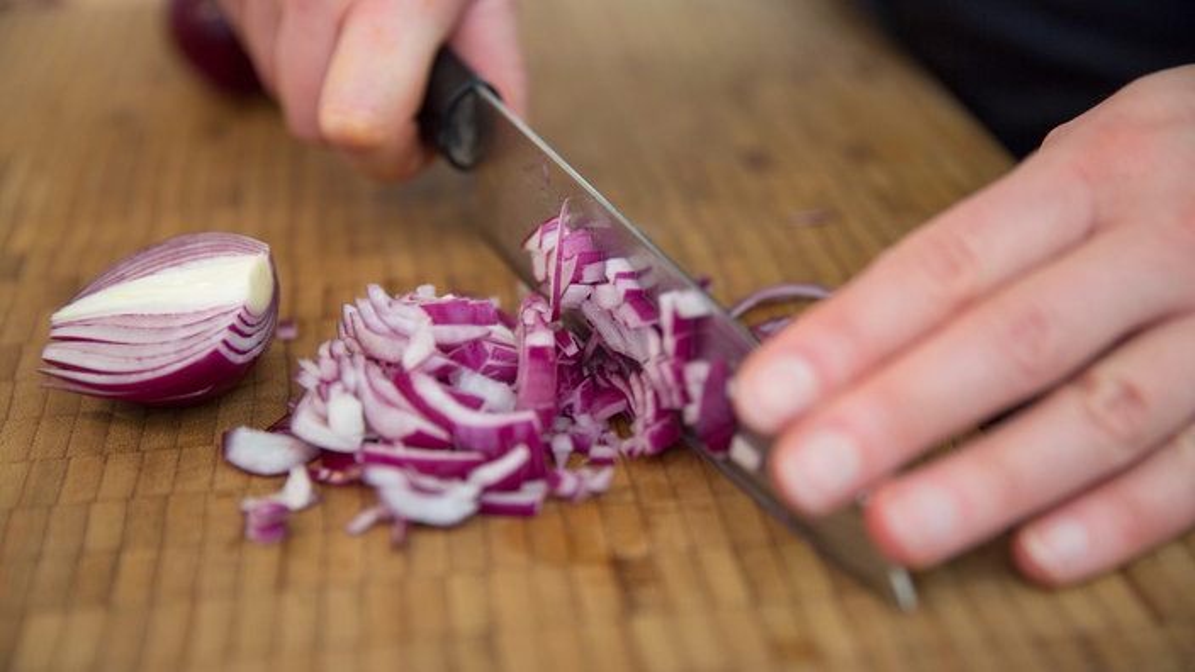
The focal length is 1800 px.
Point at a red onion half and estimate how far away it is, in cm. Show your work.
Position in the image: (168, 323)
Endpoints: (44, 372), (277, 279)
Size in the image = sqrt((277 - 44)^2 + (372 - 279)^2) = 251 px
True size ≈ 6.2 cm
Distance = focal length * true size / size in the image = 1800 * 6.2 / 251 = 44.5 cm
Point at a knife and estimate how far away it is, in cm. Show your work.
Position in the image: (540, 197)
Endpoints: (433, 65), (907, 610)
Size in the image = sqrt((907 - 433)^2 + (610 - 65)^2) = 722 px
True size ≈ 19.5 cm
Distance = focal length * true size / size in the image = 1800 * 19.5 / 722 = 48.6 cm
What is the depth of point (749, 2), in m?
0.69
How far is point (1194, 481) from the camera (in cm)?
40.8
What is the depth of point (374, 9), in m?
0.51
